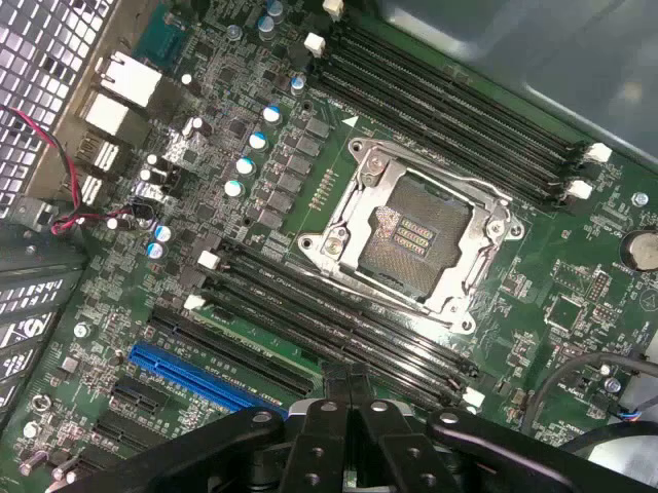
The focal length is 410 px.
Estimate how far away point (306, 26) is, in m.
0.215
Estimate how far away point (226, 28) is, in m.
0.214
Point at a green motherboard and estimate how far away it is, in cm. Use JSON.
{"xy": [558, 297], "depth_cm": 22.4}
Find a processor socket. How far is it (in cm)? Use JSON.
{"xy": [414, 233], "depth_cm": 21.9}
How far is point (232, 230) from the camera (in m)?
0.218
